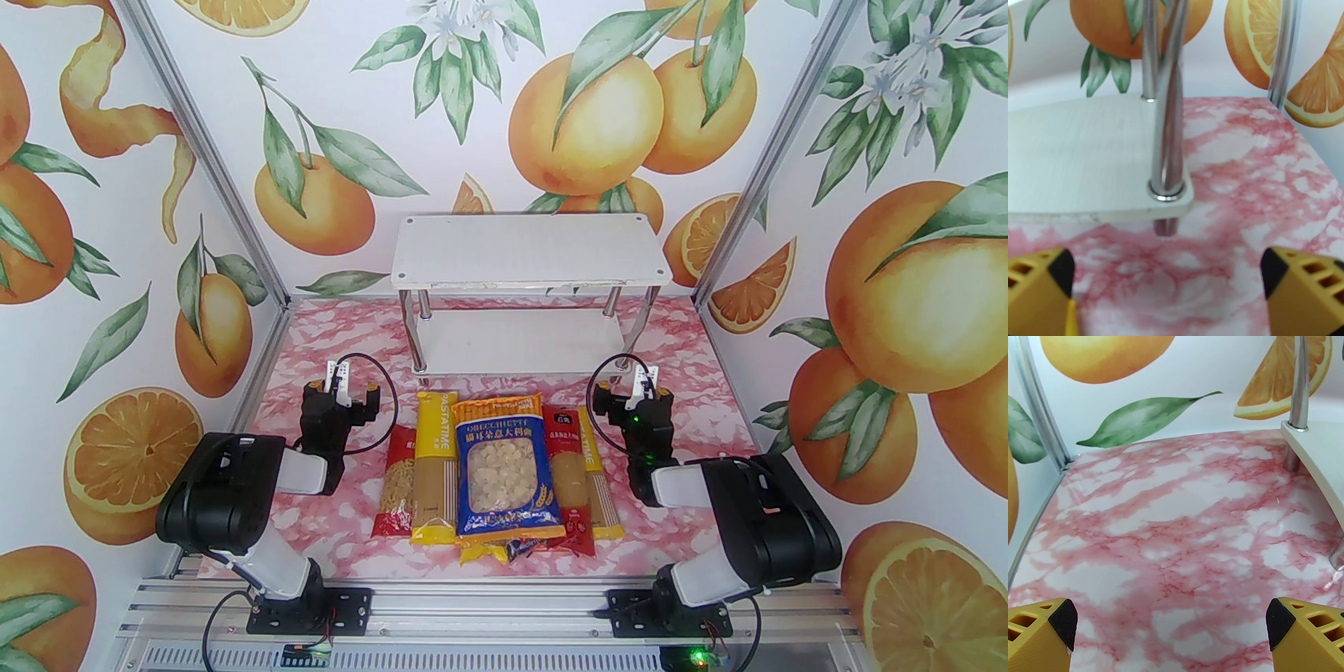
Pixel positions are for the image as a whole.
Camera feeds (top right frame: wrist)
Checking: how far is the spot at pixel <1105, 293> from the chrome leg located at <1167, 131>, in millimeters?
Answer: 150 mm.
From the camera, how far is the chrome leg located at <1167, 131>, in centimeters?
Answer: 12.6 cm.
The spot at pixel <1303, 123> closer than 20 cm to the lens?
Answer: Nope.
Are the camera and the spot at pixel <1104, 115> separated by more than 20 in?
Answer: Nope.
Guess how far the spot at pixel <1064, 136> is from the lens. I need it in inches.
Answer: 8.5 in.
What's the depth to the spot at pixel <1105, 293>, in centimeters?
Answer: 16.2 cm.
